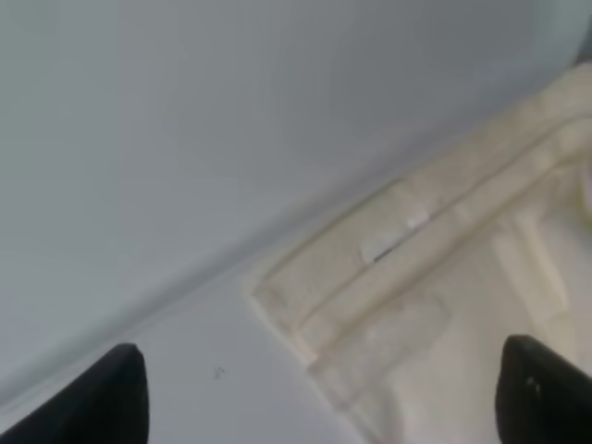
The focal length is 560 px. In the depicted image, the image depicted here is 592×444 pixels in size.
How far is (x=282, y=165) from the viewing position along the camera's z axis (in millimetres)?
199

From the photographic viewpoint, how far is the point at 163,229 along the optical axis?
0.655 feet

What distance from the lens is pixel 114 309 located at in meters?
0.20

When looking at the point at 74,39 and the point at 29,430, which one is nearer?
the point at 29,430

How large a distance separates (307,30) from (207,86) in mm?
40

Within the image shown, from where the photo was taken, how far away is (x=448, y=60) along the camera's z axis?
20.2cm

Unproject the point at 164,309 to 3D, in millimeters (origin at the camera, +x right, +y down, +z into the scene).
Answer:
(-48, 33, 206)

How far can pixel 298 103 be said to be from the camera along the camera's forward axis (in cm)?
19.8

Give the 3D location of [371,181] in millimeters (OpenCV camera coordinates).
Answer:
(29, -14, 216)

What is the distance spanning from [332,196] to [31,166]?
0.11 m

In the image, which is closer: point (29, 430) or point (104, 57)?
point (29, 430)

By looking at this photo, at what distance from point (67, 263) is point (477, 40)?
165 millimetres

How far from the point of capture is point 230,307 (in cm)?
21.1

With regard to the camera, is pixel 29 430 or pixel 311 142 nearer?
pixel 29 430

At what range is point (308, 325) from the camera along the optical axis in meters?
0.22

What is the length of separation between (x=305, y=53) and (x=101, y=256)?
101 millimetres

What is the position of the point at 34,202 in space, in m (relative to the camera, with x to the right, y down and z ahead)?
(-0.089, -0.006, 0.194)

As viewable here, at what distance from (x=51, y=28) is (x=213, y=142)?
6.4 centimetres

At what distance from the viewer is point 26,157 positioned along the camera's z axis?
19.2 cm

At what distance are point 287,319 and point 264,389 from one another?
29 millimetres

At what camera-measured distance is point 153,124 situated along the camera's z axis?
0.20 m
